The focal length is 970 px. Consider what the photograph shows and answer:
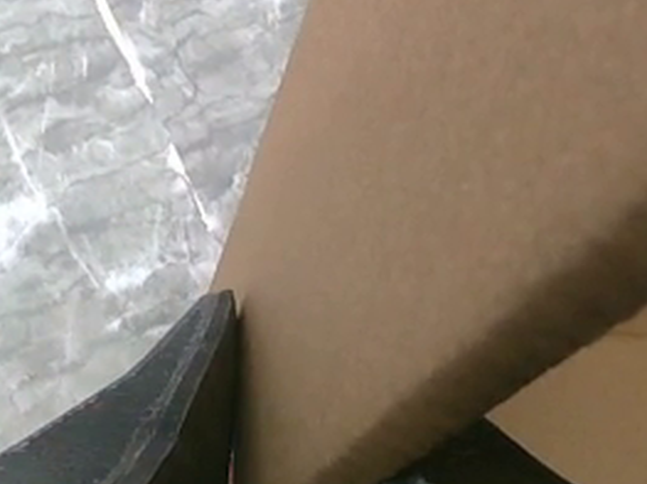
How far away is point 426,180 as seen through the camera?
8.3 centimetres

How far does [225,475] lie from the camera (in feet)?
0.38

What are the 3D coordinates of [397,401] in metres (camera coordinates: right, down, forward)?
(0.007, 0.014, 0.086)

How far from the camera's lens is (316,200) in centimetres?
11.1

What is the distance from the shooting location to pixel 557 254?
0.212 feet

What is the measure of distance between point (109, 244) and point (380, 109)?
0.14 m

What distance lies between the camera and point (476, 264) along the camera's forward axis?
0.07 metres

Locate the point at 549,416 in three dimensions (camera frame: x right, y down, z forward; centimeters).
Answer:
(5.5, 4.2, 23.3)

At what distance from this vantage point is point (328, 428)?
0.10m

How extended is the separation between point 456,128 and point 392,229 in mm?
14

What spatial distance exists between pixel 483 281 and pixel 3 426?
6.02 inches

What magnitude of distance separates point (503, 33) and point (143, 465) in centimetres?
4.7

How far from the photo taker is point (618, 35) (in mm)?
60

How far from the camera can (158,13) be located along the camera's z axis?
26.2cm

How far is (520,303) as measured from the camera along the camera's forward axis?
0.226 ft

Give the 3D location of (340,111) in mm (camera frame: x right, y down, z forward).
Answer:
(2, -15, 107)

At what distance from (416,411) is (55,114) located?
0.18 m
